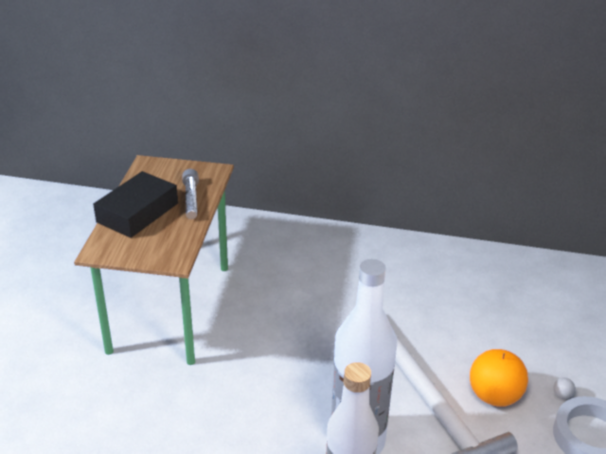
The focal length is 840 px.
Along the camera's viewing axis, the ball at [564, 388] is 1183 mm out.
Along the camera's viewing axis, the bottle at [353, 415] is 941 mm out.
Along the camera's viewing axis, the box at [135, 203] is 1174 mm out.
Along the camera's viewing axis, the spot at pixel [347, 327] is 1003 mm out.
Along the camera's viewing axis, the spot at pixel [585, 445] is 1104 mm out.
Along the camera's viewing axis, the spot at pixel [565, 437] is 1115 mm out.
